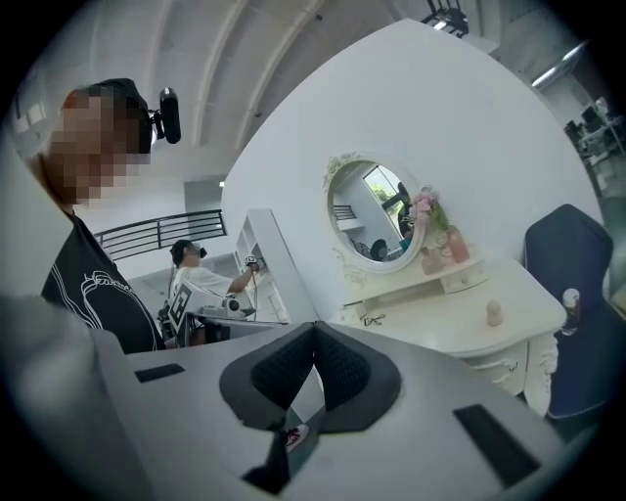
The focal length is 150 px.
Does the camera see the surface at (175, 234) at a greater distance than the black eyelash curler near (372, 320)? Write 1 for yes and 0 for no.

1

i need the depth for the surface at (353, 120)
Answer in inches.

Around 25 in.

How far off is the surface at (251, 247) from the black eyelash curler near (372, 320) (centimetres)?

Around 127 cm, point to point.

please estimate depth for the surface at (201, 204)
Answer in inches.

Around 133 in.

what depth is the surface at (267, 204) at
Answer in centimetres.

152 cm from the camera.

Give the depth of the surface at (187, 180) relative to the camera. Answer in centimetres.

Close to 318 cm.

